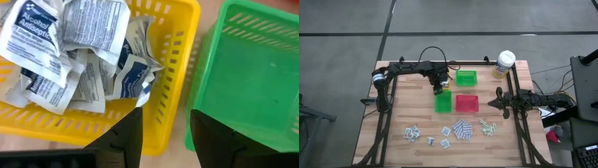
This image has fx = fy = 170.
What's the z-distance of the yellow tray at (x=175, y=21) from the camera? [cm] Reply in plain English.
14.1 centimeters from the camera.
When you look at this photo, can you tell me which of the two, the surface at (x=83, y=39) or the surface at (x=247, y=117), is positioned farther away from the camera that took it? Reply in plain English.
The surface at (x=247, y=117), I'd say.
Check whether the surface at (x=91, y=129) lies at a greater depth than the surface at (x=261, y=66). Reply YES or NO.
NO.
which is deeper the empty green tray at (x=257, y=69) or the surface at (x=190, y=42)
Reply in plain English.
It would be the empty green tray at (x=257, y=69).
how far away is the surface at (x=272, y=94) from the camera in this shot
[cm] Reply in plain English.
19.4 centimeters or so.
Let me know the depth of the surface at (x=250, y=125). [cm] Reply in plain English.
I'd estimate 19.9 centimeters.
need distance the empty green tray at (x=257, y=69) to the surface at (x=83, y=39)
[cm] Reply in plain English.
My estimate is 18.2 centimeters.
